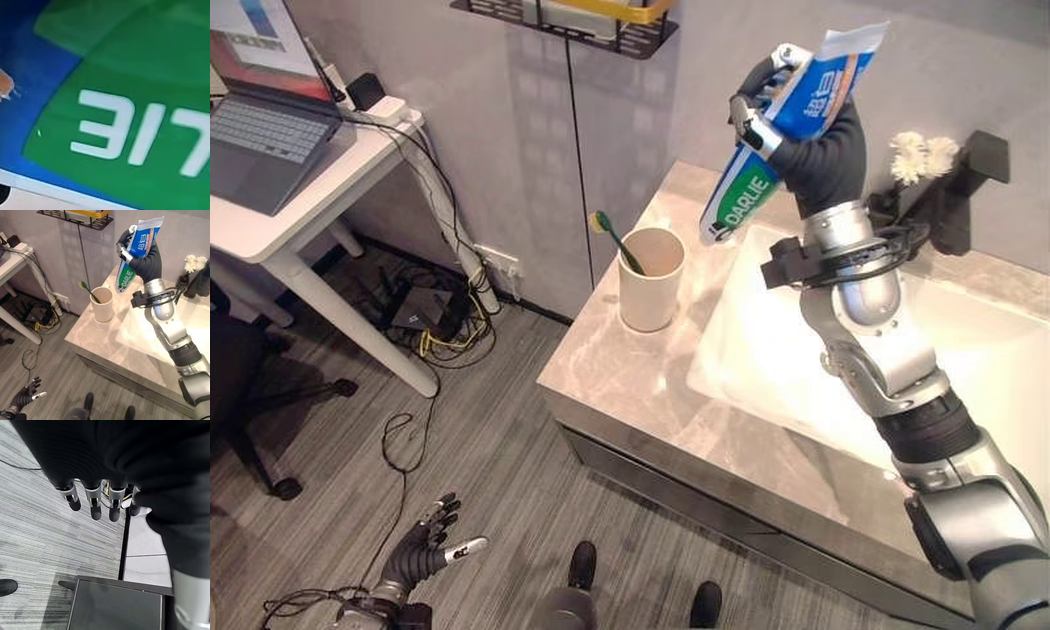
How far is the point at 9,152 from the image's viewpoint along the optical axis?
90mm

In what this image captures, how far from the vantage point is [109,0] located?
89 mm

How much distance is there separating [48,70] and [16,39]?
1.1 centimetres

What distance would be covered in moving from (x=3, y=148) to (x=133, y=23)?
0.043 meters

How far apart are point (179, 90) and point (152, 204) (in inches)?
1.10

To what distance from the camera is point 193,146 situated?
0.094m

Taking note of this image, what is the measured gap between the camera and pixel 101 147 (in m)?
0.097

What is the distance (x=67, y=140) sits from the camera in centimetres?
9.7

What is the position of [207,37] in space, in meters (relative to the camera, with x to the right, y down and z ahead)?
(0.020, -0.013, 0.085)

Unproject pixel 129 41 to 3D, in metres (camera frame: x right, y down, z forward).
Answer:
(0.005, -0.015, 0.093)

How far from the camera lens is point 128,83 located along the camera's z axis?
9.4 cm

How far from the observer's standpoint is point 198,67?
0.284 feet

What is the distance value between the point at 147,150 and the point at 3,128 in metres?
0.038

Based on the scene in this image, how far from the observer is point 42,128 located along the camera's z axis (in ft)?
0.318

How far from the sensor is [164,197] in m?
0.091

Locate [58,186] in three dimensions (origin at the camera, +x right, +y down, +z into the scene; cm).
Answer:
(-1.2, 2.2, 9.4)
